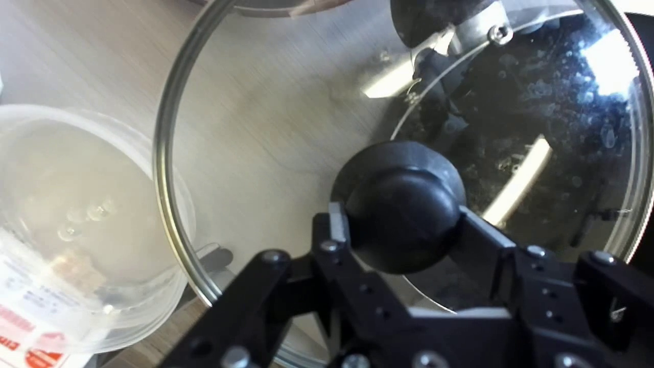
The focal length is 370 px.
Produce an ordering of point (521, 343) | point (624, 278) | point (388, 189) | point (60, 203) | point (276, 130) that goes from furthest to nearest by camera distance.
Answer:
point (60, 203) > point (276, 130) > point (388, 189) > point (624, 278) > point (521, 343)

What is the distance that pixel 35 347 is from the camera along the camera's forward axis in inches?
16.50

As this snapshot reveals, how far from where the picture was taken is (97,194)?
0.407m

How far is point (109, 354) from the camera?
505 mm

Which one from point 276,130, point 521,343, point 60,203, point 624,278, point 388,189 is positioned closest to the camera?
point 521,343

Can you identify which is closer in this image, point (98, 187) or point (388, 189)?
point (388, 189)

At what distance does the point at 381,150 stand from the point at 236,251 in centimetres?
32.3

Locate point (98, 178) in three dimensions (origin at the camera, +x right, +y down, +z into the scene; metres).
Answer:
(-0.244, -0.007, 0.399)

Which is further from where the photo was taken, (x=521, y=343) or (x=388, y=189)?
(x=388, y=189)

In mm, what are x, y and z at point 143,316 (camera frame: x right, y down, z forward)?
(-221, 156, 448)

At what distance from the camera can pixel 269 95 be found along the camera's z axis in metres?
0.354

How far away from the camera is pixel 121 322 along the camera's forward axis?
45.5 cm

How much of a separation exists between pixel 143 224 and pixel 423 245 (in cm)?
36.6

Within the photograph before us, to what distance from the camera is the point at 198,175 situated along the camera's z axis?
40.2 cm

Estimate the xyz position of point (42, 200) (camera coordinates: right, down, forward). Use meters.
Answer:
(-0.314, 0.017, 0.413)

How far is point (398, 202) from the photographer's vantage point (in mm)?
147

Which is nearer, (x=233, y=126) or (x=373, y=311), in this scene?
(x=373, y=311)

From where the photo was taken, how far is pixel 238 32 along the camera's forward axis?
33.3 cm

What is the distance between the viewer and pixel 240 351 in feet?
0.274

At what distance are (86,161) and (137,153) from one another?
0.076 m

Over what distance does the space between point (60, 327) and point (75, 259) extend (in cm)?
8.3

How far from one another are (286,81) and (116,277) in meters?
0.314
